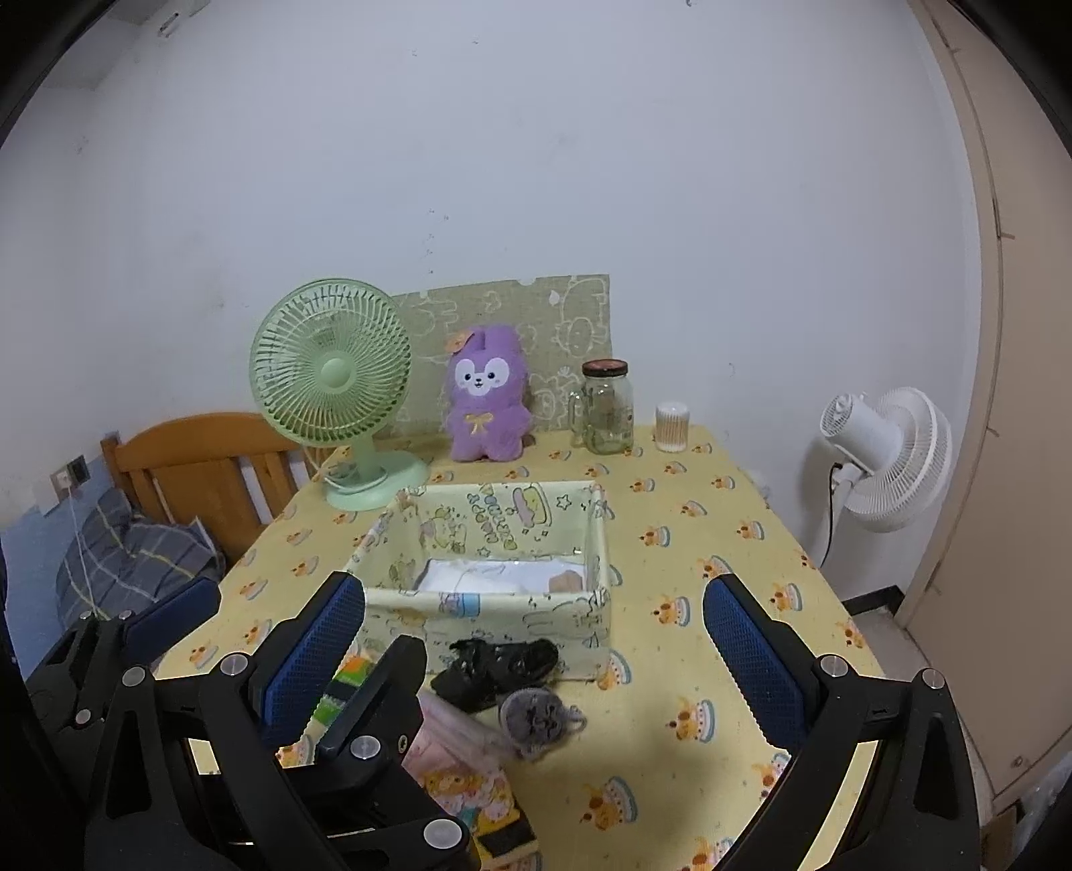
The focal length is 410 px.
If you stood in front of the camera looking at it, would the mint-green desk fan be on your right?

yes

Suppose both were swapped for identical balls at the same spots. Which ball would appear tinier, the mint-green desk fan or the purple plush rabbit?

the purple plush rabbit

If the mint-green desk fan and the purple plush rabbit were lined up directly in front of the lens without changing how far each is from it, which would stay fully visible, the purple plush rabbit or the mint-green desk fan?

the mint-green desk fan

